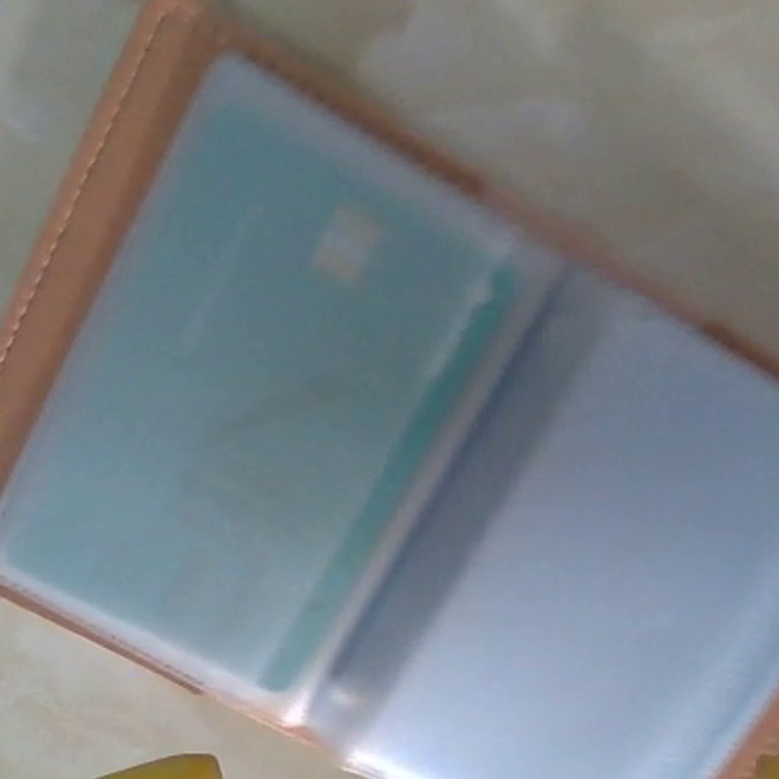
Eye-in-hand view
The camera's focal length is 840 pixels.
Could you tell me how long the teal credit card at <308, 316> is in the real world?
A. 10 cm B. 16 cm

A. 10 cm

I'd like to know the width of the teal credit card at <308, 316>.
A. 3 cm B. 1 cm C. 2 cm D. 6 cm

D. 6 cm

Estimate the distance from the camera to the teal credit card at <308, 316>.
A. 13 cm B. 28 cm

A. 13 cm

